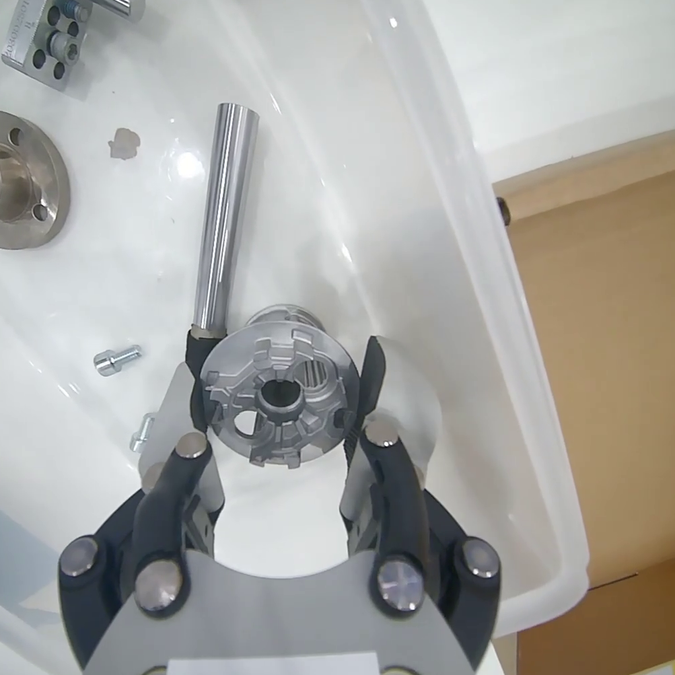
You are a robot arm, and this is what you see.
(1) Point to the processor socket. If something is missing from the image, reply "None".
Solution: None
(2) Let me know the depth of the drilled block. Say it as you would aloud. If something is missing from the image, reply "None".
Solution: eleven centimetres
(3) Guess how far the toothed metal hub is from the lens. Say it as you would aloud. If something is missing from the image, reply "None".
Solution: eleven centimetres
